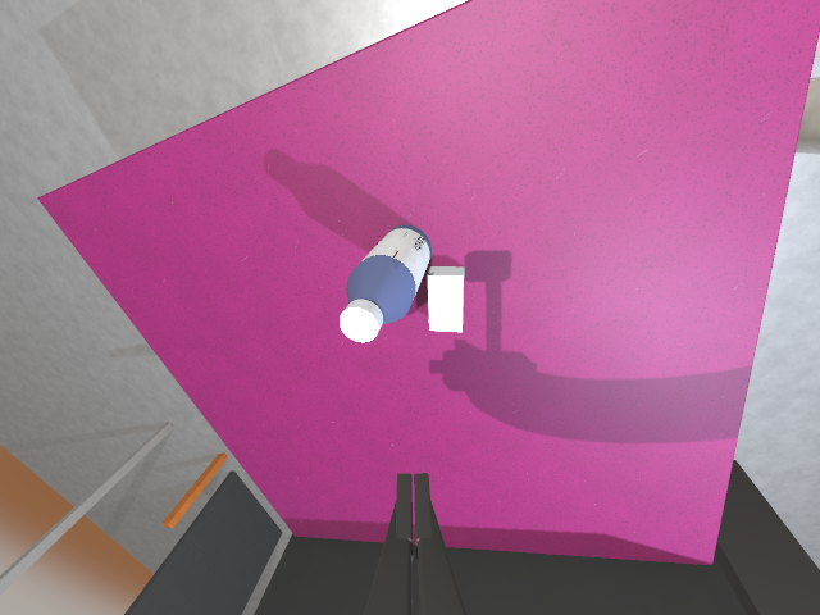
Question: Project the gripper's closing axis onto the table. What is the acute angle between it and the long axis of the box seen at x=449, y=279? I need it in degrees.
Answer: about 87°

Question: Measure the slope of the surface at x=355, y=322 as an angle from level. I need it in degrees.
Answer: about 0°

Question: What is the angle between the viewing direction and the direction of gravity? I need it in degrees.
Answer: about 31°

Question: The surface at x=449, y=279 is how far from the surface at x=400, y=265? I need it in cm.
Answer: about 10 centimetres

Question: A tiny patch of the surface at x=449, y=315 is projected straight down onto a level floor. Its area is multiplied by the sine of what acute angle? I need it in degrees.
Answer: about 90°

